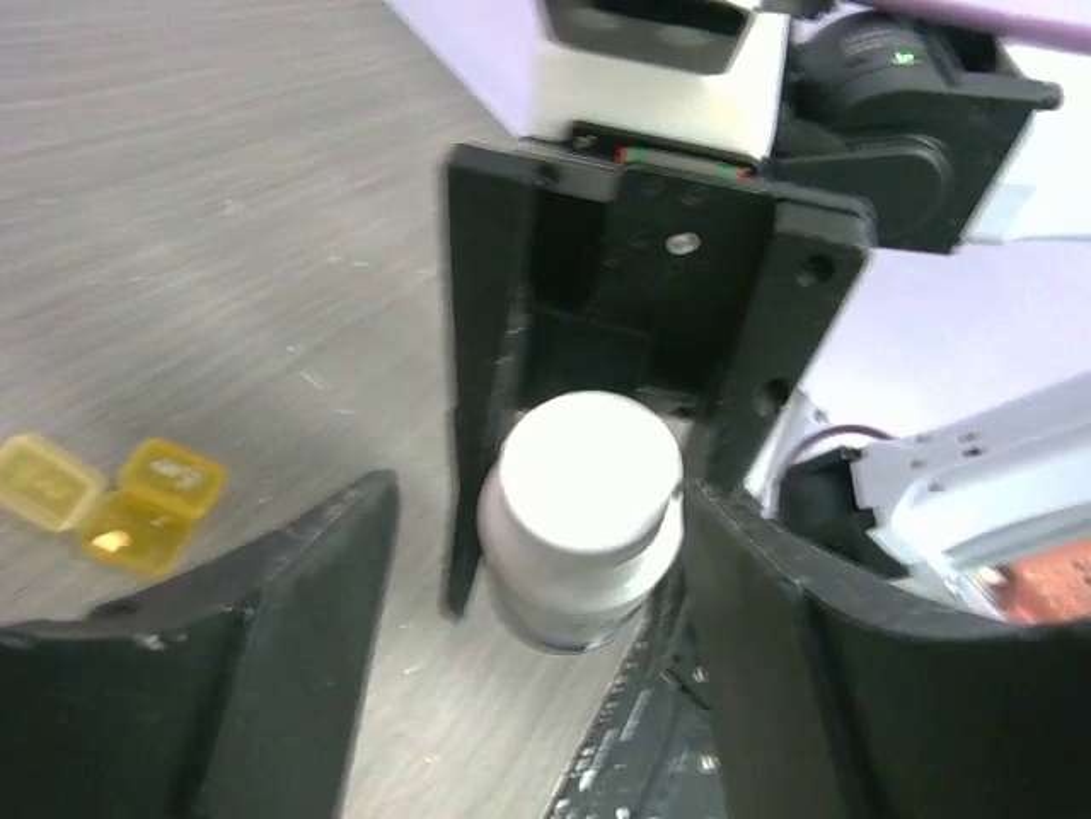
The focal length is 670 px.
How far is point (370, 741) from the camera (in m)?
0.326
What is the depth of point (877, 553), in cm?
38.4
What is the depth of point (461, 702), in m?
0.360
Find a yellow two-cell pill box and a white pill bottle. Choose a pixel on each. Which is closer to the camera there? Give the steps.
Yellow two-cell pill box: at (46, 487), depth ≈ 28.2 cm
White pill bottle: at (582, 495), depth ≈ 14.3 cm
Depths: 14.3 < 28.2
Closer to the camera: white pill bottle
